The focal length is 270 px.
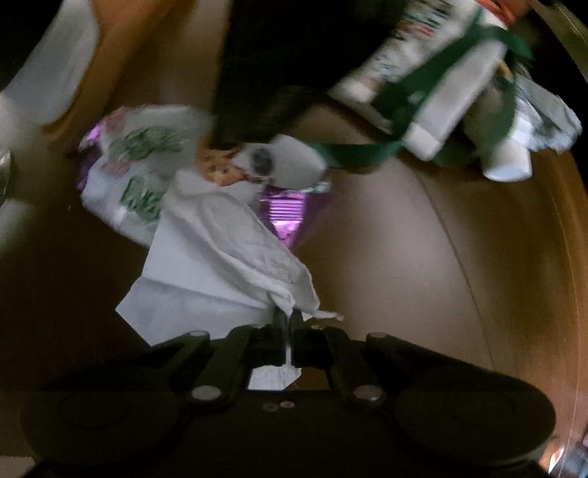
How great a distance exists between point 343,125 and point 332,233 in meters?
0.08

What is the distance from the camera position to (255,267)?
0.13 meters

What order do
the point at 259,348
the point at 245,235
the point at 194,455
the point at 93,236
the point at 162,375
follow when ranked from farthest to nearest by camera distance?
1. the point at 93,236
2. the point at 245,235
3. the point at 259,348
4. the point at 162,375
5. the point at 194,455

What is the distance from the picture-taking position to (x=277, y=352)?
0.309 feet

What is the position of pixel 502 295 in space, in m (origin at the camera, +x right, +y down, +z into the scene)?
(0.195, 0.041, 0.189)

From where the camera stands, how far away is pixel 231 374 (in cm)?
6.5

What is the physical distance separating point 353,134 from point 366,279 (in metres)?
0.11

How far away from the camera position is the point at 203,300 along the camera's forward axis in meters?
0.14

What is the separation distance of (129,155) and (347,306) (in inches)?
7.26

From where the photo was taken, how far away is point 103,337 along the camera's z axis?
6.87 inches

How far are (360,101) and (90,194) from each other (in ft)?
0.67

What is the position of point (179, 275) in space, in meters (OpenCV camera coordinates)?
(-0.056, 0.013, 0.135)

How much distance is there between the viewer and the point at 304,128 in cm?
18.9

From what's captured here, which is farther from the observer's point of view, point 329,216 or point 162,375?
point 329,216

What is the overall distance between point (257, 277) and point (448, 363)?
0.09 metres

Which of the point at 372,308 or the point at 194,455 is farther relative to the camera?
the point at 372,308

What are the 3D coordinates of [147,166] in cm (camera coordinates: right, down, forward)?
(-9.1, -5.5, 15.7)

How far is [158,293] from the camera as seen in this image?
144 mm

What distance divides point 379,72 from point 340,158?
0.250 feet

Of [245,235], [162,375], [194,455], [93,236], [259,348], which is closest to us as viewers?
[194,455]

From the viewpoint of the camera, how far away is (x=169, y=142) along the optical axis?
0.16m

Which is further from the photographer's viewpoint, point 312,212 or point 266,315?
point 312,212

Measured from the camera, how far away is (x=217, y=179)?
158mm
